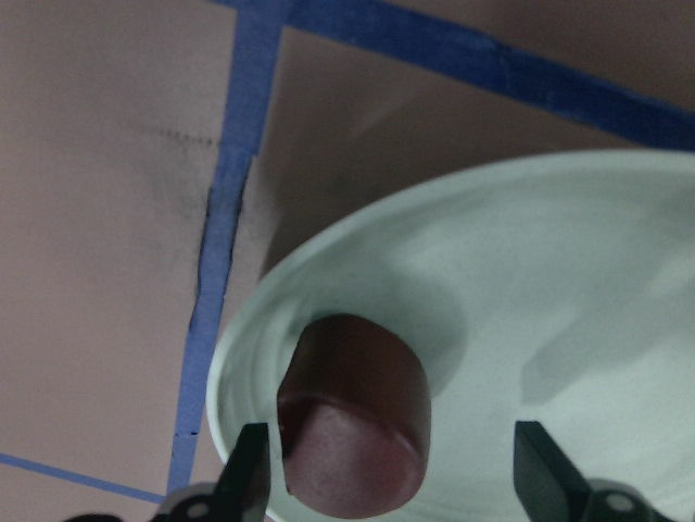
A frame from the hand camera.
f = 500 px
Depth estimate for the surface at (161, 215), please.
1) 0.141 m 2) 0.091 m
1)
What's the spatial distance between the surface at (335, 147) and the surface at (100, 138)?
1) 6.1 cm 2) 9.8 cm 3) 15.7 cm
1)
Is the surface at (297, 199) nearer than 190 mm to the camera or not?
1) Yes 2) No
1)
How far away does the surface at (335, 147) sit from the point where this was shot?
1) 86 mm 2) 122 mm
2)
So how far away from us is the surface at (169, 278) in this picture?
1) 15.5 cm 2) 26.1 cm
1)
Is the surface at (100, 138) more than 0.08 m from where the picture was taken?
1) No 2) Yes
2)
